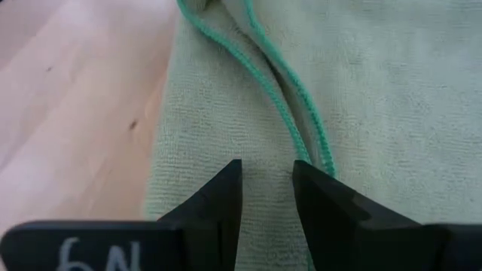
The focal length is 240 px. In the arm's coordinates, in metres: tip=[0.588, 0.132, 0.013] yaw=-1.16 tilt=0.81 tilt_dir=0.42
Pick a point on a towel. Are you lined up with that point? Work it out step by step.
Towel: pixel (334, 83)
Spot straight below the gripper: (261, 181)
Error right in the image: about 0.042 m
Error up in the image: about 0.054 m
Image right, in the arm's axes = (cos(yaw), sin(yaw)) = (cos(-1.16), sin(-1.16)) = (0.399, -0.917)
Image up, in the arm's axes = (-sin(yaw), cos(yaw)) = (0.917, 0.399)
Move = error right * image right + error up * image up = 0.042 * (0.399, -0.917) + 0.054 * (0.917, 0.399) = (0.066, -0.017) m
New position = tip + move = (0.588, 0.132) + (0.066, -0.017) = (0.654, 0.115) m
Distance to move = sqrt(0.066^2 + (-0.017)^2) = 0.068 m
Lined up (within 0.02 m)? 0.068 >= 0.02, so no
